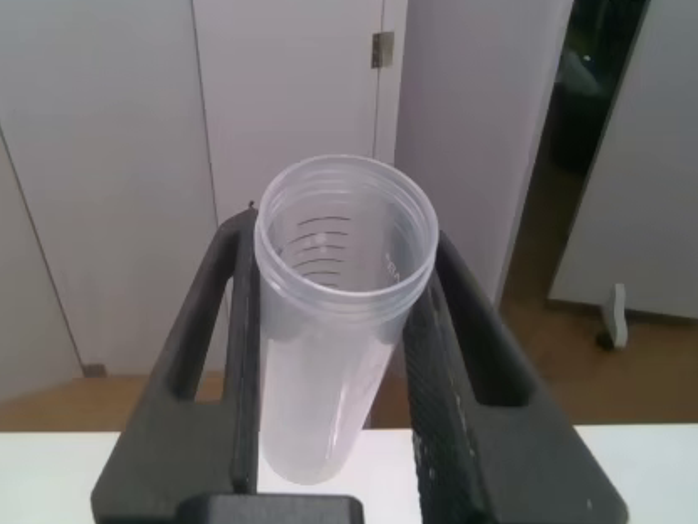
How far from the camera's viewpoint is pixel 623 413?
4.404 ft

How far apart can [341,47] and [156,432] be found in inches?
28.44

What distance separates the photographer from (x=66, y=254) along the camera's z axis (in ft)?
3.740

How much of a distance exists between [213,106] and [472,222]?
52.3cm

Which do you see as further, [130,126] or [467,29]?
[130,126]

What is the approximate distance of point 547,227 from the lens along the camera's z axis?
75.49 inches

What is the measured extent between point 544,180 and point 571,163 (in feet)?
0.437

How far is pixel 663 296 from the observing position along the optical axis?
152.7 cm

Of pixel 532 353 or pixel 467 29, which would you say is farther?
pixel 532 353

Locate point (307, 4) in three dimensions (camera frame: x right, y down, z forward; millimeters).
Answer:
(-57, -350, 735)

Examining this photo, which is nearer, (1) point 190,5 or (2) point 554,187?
(1) point 190,5

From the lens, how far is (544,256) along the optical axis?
1.805 metres

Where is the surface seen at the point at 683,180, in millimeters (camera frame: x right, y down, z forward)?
(760, -187, 1339)

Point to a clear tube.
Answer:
(329, 326)

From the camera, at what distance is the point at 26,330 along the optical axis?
122.0cm

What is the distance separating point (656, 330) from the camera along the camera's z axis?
1567 millimetres

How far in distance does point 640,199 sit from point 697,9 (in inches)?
16.75

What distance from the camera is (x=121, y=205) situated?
3.569ft
